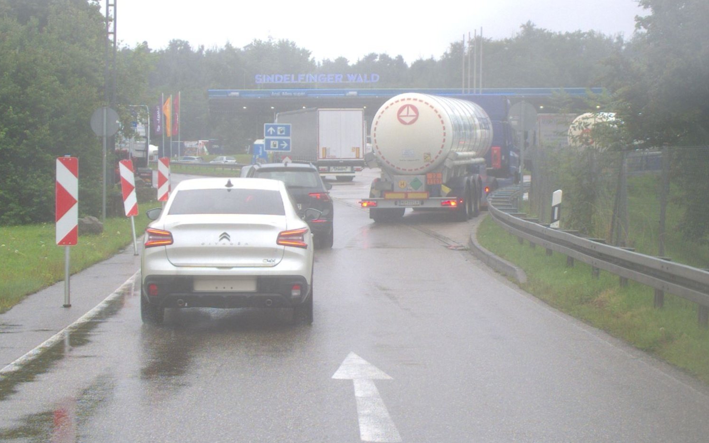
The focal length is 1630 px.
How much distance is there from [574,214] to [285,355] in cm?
873

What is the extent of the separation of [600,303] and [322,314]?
16.2 feet

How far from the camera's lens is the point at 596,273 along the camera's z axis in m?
23.0

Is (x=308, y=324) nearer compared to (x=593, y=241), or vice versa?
(x=308, y=324)

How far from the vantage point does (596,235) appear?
79.1 ft

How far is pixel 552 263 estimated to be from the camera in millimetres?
24030

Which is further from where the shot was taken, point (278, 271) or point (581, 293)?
point (581, 293)

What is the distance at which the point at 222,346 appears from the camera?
15.5 metres

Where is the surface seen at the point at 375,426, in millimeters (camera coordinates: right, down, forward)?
(133, 1290, 10314)

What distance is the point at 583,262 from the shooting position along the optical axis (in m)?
23.7

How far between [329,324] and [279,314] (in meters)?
0.55

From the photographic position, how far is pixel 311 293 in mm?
15711

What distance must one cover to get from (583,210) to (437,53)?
16.2m

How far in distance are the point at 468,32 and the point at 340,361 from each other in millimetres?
26148

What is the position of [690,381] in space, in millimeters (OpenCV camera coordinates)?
(2596, 1230, 12640)

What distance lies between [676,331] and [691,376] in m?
2.60

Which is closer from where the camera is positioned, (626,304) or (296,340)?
(296,340)

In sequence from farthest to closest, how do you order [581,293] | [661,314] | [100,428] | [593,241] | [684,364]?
[593,241]
[581,293]
[100,428]
[661,314]
[684,364]

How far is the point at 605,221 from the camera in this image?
79.9ft

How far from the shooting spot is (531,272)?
23.8m

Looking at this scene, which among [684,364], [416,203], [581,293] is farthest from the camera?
[416,203]

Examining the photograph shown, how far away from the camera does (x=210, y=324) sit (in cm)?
1554

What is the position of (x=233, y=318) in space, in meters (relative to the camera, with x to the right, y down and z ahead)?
(-1.16, 0.93, 15.57)
